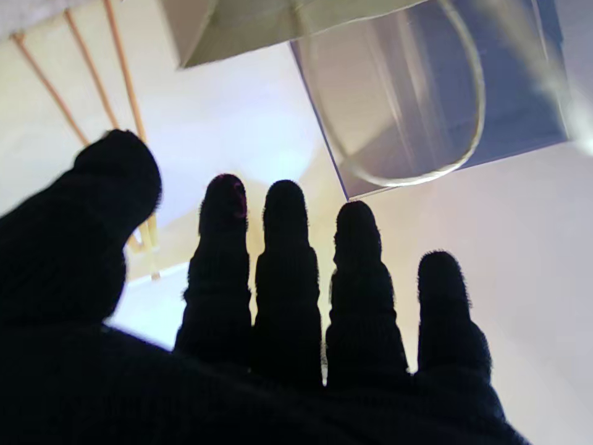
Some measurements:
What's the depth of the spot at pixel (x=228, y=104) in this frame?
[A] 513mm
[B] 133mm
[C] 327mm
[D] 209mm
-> [A]
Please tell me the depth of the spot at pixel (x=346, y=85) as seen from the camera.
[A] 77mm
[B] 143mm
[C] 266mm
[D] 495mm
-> [D]
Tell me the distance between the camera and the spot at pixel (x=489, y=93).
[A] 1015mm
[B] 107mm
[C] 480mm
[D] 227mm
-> [C]
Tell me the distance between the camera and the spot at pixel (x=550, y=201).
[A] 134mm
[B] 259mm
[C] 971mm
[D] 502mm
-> [D]
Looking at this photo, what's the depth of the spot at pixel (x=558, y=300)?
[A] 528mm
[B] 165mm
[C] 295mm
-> [A]
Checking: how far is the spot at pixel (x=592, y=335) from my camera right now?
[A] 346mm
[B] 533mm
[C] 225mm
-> [B]
